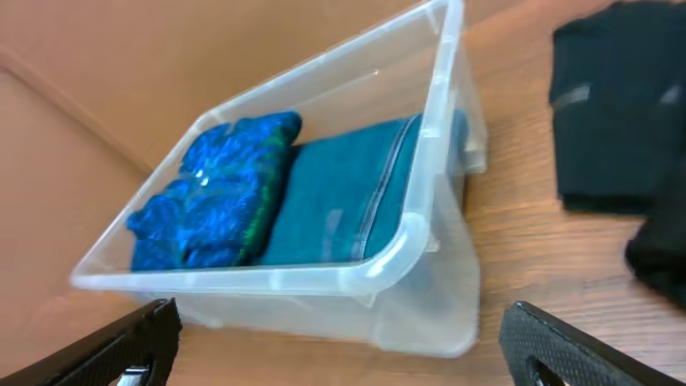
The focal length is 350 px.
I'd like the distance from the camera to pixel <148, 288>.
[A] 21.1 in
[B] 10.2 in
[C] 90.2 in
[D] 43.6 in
B
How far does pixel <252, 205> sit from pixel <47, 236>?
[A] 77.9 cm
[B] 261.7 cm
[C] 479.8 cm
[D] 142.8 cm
A
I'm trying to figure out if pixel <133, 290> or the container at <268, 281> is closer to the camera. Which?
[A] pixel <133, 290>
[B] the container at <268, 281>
B
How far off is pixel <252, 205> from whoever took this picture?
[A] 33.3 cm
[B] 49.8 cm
A
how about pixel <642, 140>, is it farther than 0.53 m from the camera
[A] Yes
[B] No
B
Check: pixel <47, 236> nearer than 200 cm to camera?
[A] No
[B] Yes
B
